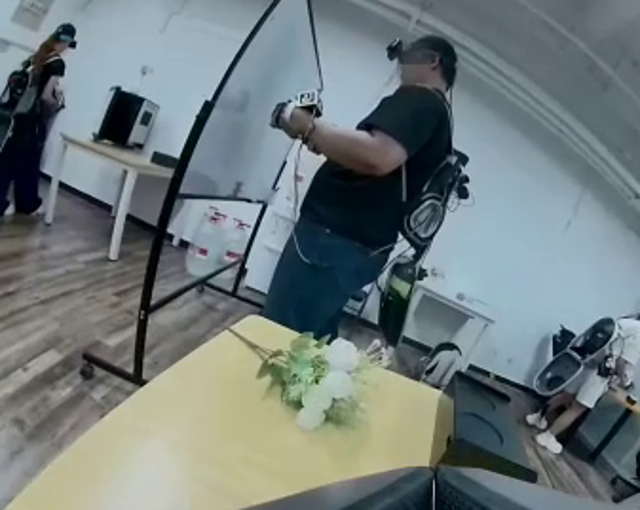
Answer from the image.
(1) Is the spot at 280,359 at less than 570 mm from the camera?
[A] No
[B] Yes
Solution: [B] Yes
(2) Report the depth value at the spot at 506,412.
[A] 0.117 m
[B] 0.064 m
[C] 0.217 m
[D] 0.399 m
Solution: [D] 0.399 m
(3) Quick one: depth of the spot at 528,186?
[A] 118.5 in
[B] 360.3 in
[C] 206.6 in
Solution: [A] 118.5 in
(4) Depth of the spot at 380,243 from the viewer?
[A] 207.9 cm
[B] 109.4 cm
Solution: [B] 109.4 cm
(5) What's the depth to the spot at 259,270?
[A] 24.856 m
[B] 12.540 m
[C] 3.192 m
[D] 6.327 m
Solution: [C] 3.192 m
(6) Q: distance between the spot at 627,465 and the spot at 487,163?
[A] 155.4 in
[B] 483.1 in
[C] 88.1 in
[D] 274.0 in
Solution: [A] 155.4 in
